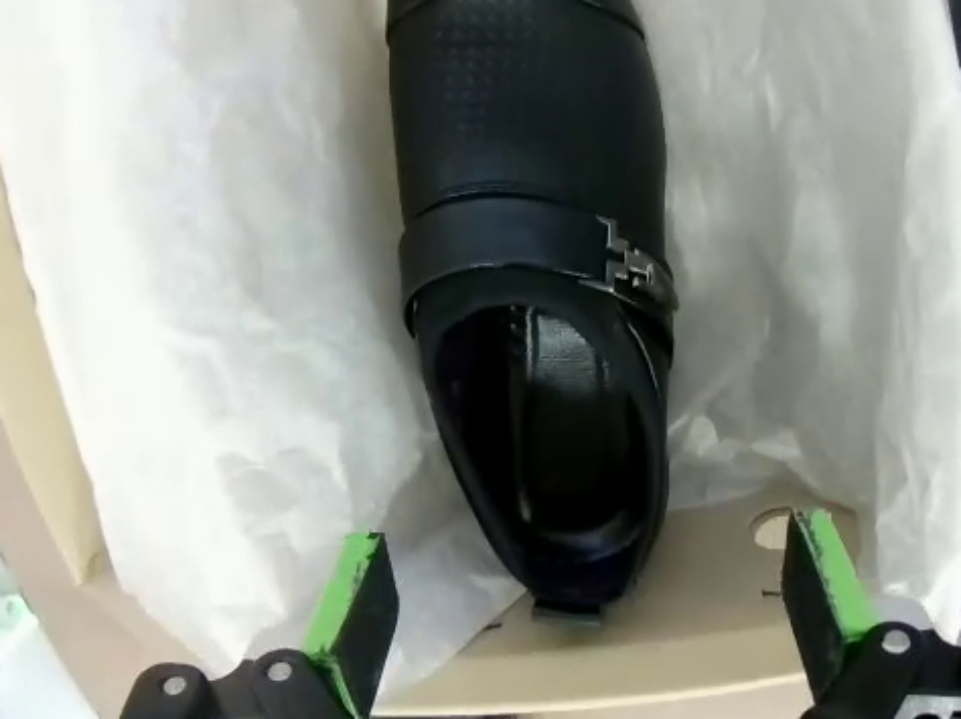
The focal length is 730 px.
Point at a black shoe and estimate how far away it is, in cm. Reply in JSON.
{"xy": [524, 88], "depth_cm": 21.2}
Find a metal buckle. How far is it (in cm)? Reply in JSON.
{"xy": [633, 270], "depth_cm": 21.5}
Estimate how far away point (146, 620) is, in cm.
31.8
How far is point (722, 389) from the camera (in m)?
0.30
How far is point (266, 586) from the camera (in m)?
0.21
